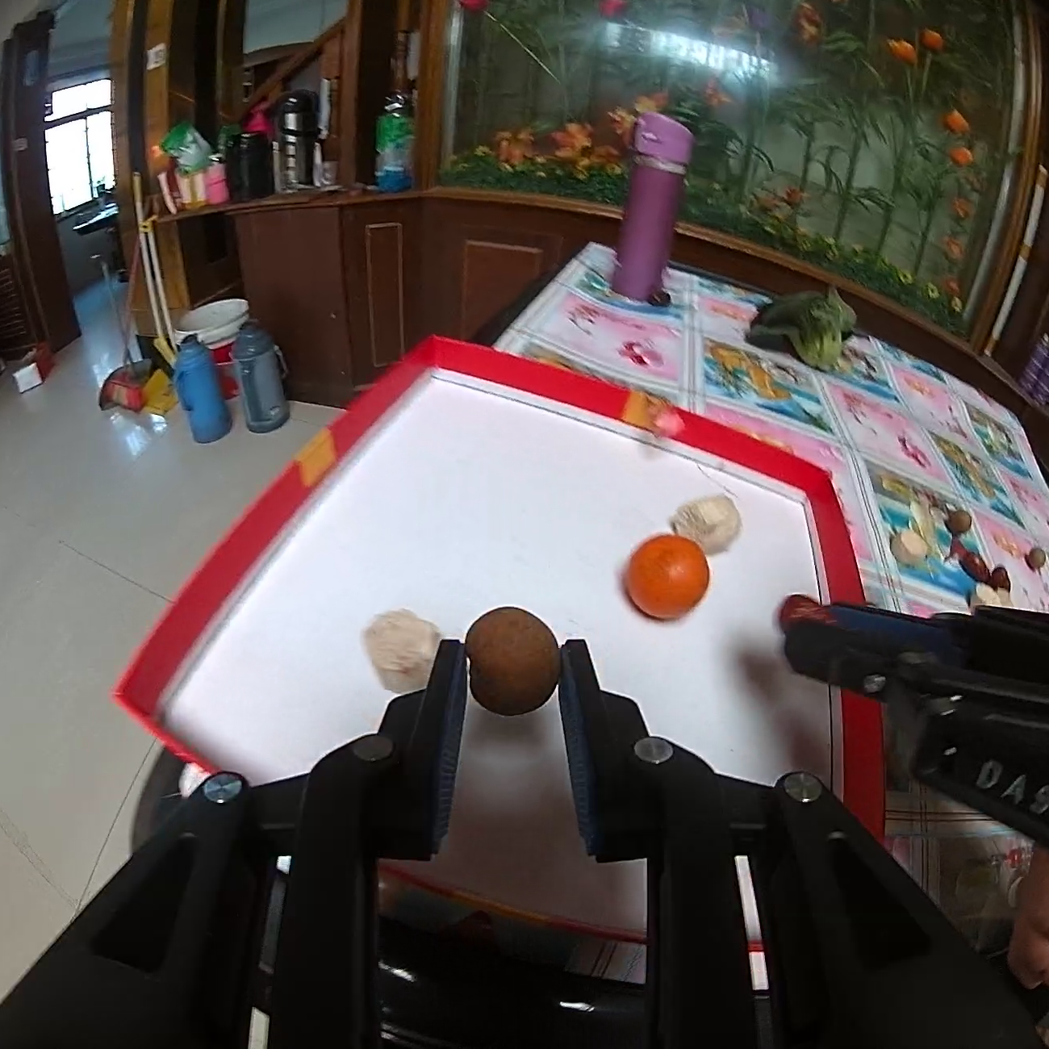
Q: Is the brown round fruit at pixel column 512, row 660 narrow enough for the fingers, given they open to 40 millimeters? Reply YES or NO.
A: YES
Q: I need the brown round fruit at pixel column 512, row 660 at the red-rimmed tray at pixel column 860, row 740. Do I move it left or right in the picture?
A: right
